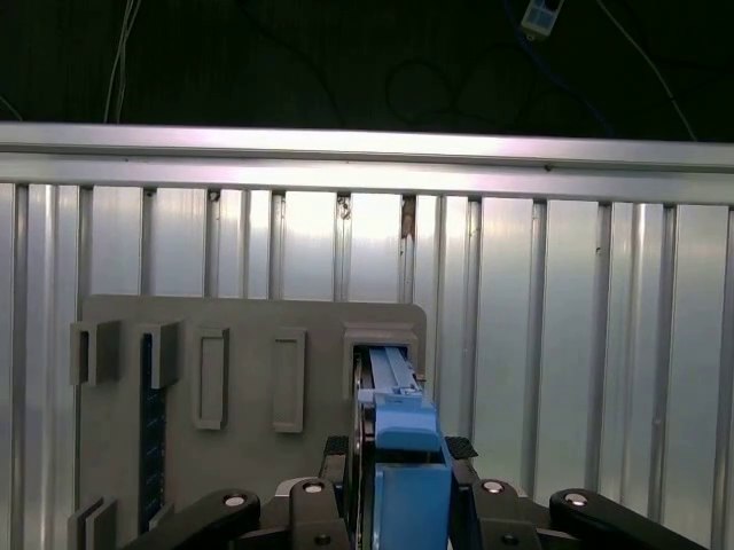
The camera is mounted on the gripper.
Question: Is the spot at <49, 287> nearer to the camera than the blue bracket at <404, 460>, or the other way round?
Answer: The blue bracket at <404, 460>

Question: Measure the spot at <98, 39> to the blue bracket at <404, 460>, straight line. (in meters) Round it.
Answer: ~1.36m

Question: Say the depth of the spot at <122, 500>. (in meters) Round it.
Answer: ~0.27m

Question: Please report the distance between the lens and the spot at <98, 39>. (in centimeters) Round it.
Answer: ~111cm

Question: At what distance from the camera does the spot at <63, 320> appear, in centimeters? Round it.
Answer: ~28cm

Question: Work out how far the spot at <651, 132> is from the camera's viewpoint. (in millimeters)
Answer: ~1099mm

